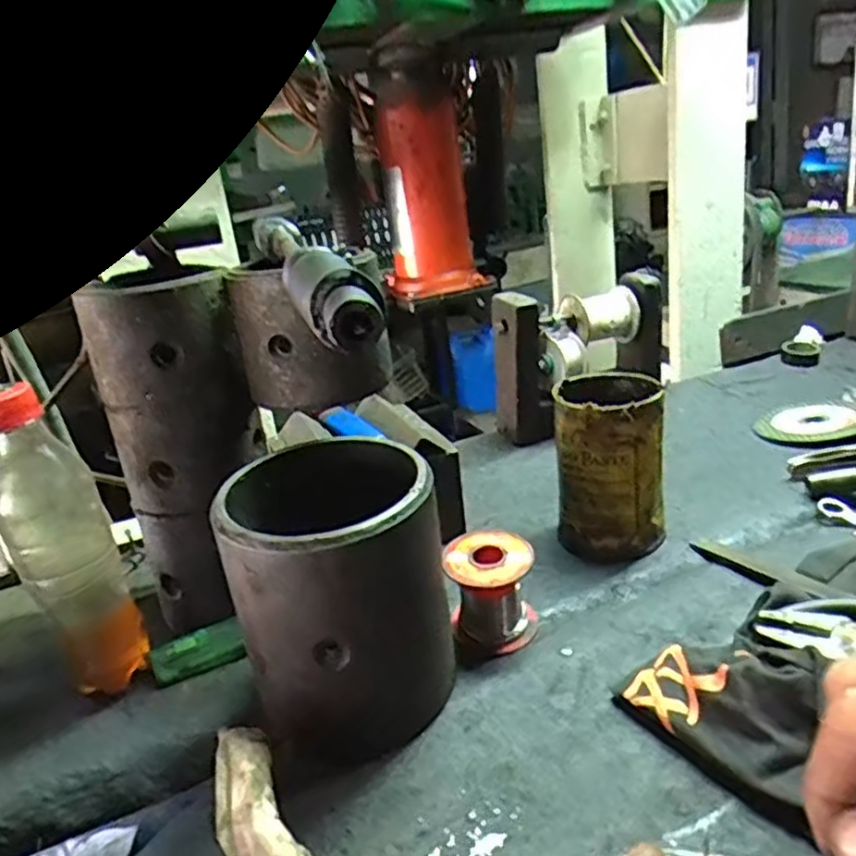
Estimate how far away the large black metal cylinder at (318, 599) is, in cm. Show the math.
Edge pixels: (335, 437), (335, 761)
Real size ~ 17.3 cm
Apparent size = 761 - 437 = 324 px
Focal length ~ 720 px
Distance = focal length * real size / apparent size = 720 * 17.3 / 324 = 38.4 cm
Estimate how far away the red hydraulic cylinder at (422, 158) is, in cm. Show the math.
Edge pixels: (394, 46), (439, 297)
Real size ~ 31.5 cm
Apparent size = sqrt((439 - 394)**2 + (297 - 46)**2) = 255 px
Distance = focal length * real size / apparent size = 720 * 31.5 / 255 = 88.9 cm
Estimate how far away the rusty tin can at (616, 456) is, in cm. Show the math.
Edge pixels: (608, 371), (610, 564)
Real size ~ 13.6 cm
Apparent size = sqrt((610 - 608)**2 + (564 - 371)**2) = 193 px
Distance = focal length * real size / apparent size = 720 * 13.6 / 193 = 50.7 cm
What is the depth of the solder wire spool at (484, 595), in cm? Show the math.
Edge pixels: (489, 530), (489, 658)
Real size ~ 7.7 cm
Apparent size = 658 - 530 = 128 px
Distance = focal length * real size / apparent size = 720 * 7.7 / 128 = 43.3 cm
